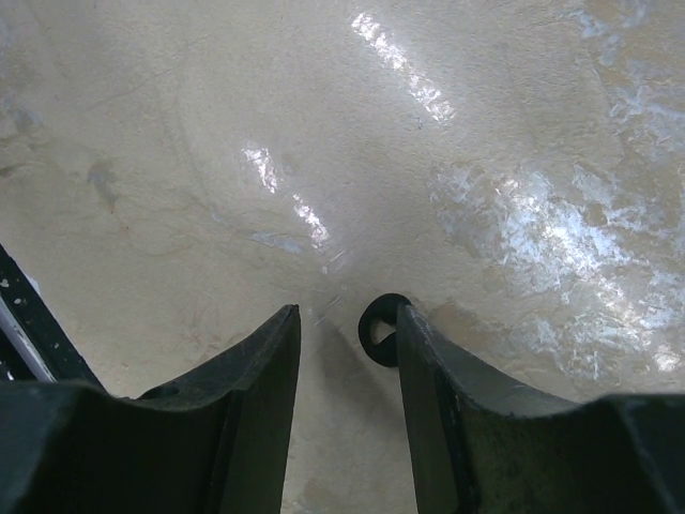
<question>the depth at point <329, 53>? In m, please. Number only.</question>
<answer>0.16</answer>
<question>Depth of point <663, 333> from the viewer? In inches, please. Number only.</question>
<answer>5</answer>
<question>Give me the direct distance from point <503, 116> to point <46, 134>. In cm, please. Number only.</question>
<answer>21</answer>
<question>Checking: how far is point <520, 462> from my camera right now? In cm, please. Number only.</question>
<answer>5</answer>
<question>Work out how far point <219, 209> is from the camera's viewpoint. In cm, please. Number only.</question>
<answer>18</answer>
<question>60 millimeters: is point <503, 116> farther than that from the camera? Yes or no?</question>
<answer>yes</answer>
